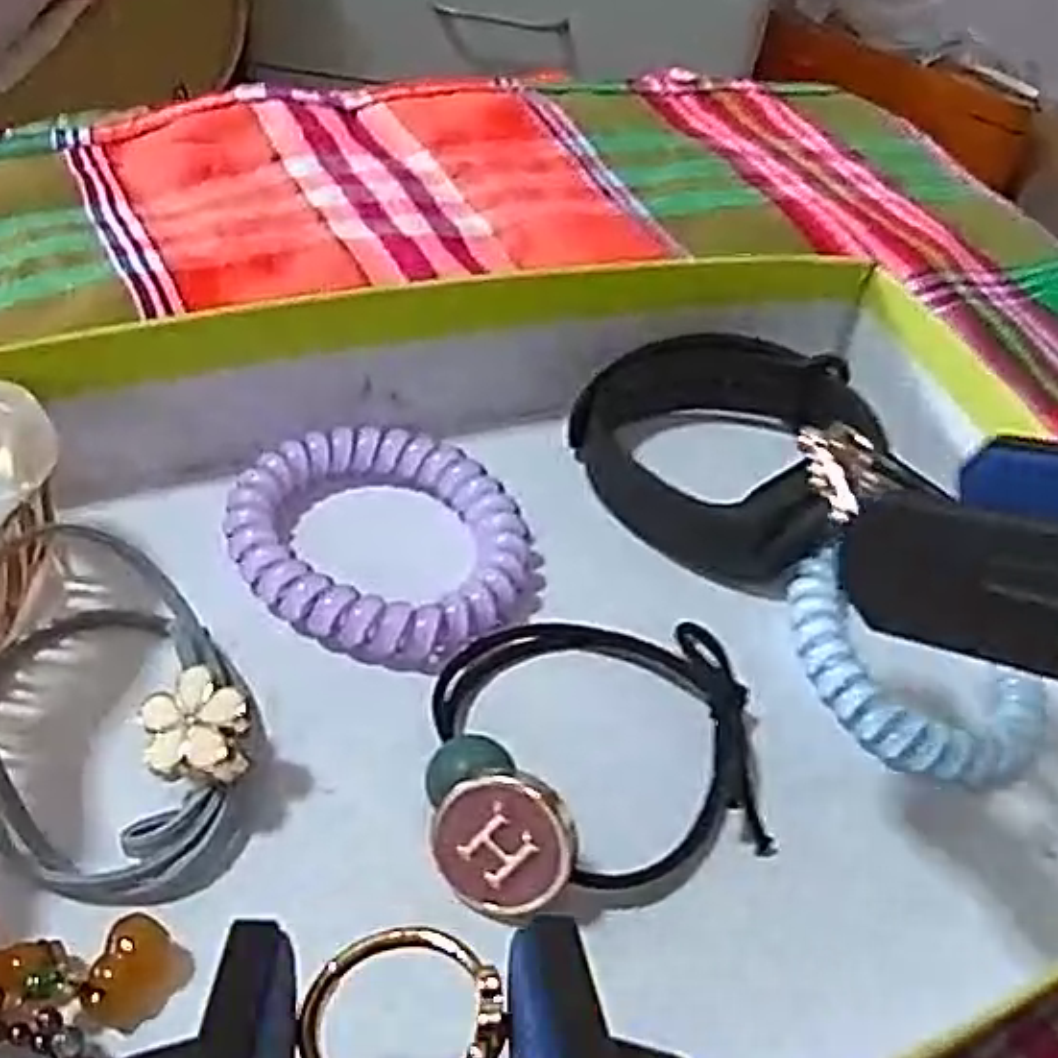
If a vertical line swept across the image from left to right, which would it hit last: the little flower charm near 194,721 or the round pink charm near 504,834?
Answer:
the round pink charm
To stack the round pink charm near 504,834 on top of the little flower charm near 194,721, which way across the picture must the round pink charm near 504,834 be moved, right or left?
Answer:
left
With the camera held level facing south, which way from centre lies the tray near 909,911, west or east?
Answer:
west
